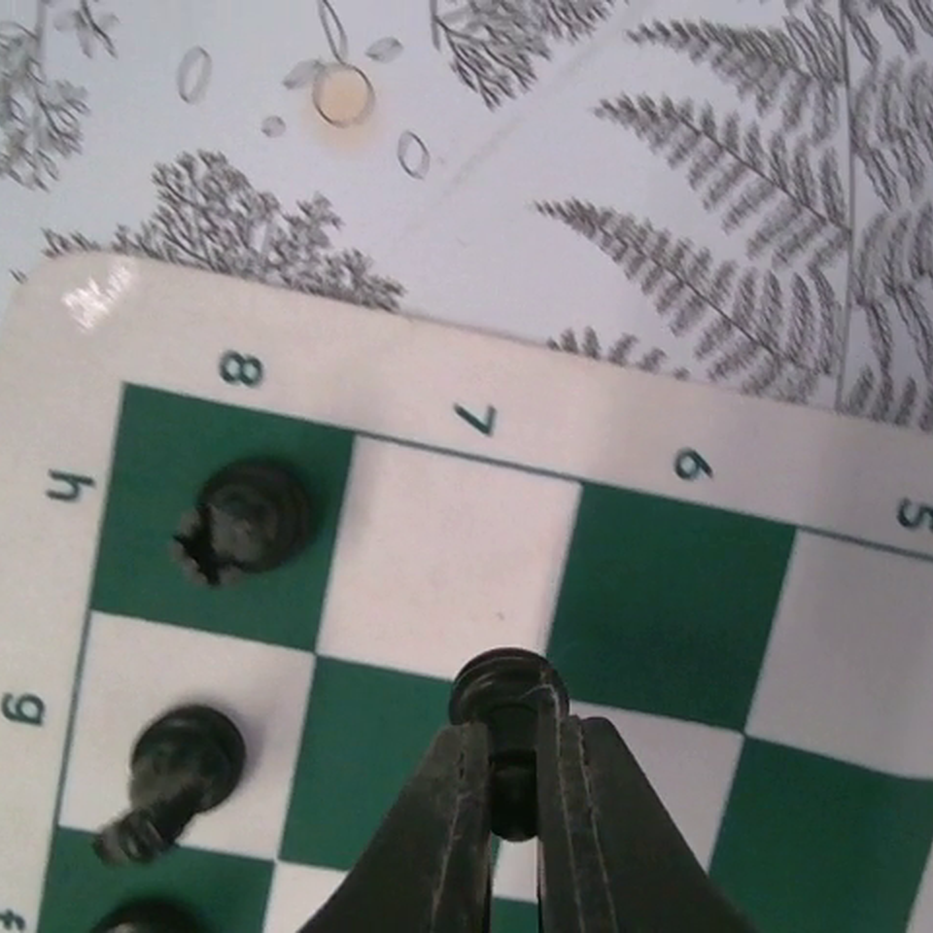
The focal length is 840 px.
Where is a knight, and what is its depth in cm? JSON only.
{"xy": [179, 764], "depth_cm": 12.3}
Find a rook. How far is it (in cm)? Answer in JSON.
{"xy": [249, 521], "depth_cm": 11.1}
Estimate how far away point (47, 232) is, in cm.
12.8
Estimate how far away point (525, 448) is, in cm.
13.6
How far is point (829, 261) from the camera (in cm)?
13.7
